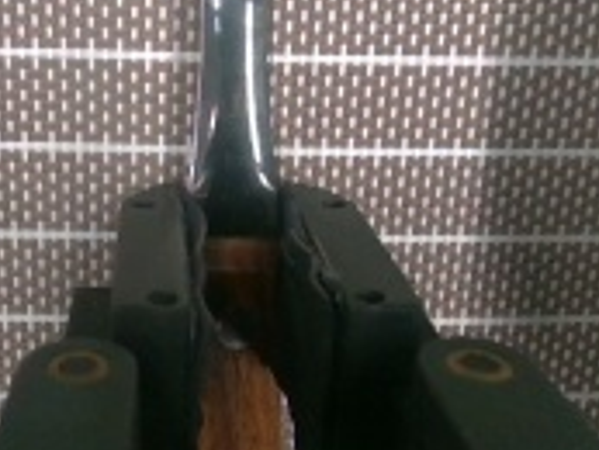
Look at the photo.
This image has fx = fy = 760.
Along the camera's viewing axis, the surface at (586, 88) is 11.3 centimeters out.
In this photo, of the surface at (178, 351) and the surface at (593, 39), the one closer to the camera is the surface at (178, 351).
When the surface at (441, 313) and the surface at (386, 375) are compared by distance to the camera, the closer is the surface at (386, 375).
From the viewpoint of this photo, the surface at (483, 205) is 11.6 centimeters away.
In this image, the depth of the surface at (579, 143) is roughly 11.6 centimeters.
